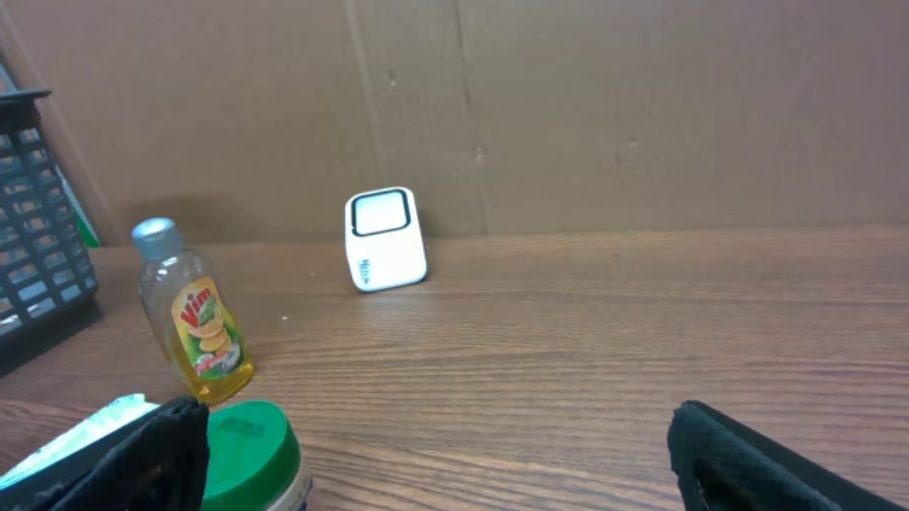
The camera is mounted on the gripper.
To get closer to the bottle located at (191, 320), which way should the gripper slide sideways in the camera's view, right or left? Answer: left
If you had to nudge the green-lidded jar located at (260, 480) out of the gripper's reach, which direction, left or right, in the camera frame would you nudge it? Answer: left
Which vertical line of a 3x3 composition grid lies farther from the bottle located at (191, 320): left or right? Answer: right
If I slice the image with a vertical cut through the gripper, which piece, left or right, would not contain the green-lidded jar located at (260, 480)? Answer: right
